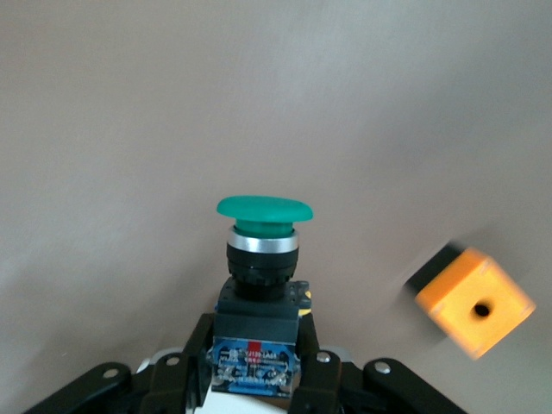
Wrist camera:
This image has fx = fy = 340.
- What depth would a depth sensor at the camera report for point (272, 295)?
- 143 millimeters
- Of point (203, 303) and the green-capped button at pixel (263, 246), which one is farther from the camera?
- point (203, 303)
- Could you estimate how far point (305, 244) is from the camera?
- 364 millimeters
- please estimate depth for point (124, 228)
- 354 millimeters
